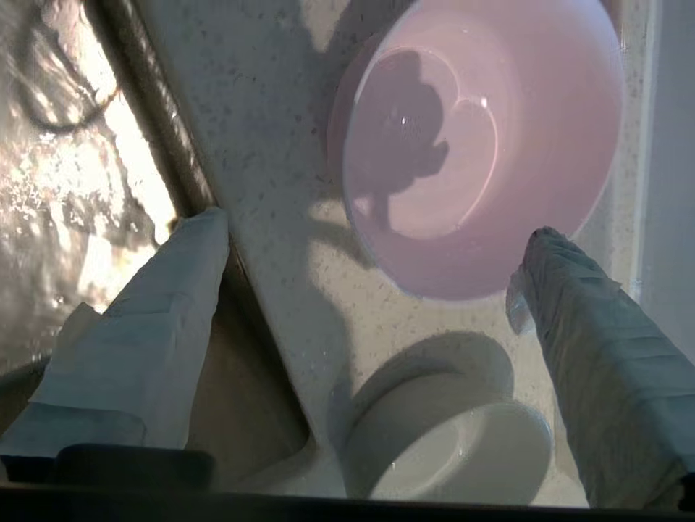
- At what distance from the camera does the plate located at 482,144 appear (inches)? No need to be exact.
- 9 in
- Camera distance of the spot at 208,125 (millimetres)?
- 178 mm
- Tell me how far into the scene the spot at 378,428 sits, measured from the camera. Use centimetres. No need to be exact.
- 25 cm
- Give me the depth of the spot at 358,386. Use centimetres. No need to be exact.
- 26 cm
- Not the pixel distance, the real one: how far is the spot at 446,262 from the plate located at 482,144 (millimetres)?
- 61 mm
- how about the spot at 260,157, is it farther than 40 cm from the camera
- No
